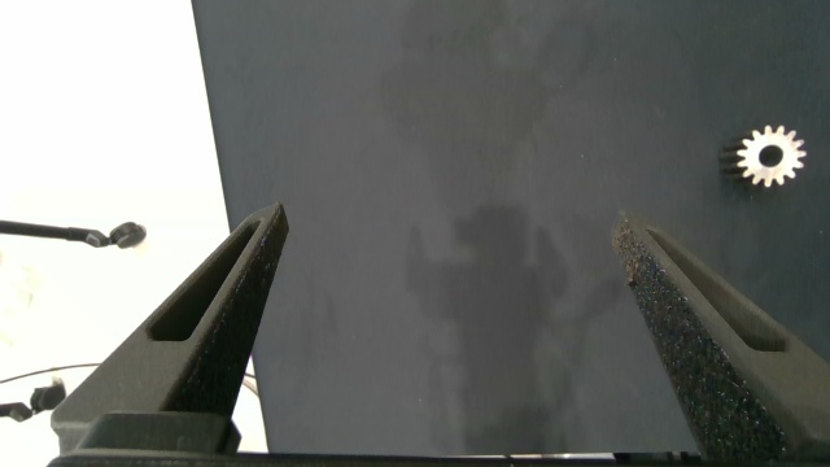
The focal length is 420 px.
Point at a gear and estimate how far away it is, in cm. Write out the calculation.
Position in the image: (765, 160)
Opposite edges: (751, 137), (784, 175)
Span in the image = √((784 - 751)² + (175 - 137)²) = 50 px
True span ≈ 3.5 cm
Depth = focal length · true span / span in the image = 420 · 3.5 / 50 = 29.4 cm
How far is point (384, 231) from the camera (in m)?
0.369
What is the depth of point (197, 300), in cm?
8.9
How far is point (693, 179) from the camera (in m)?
0.323
